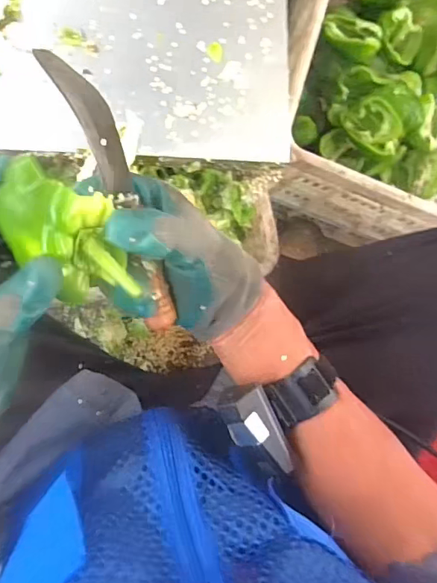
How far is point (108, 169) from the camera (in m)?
0.34
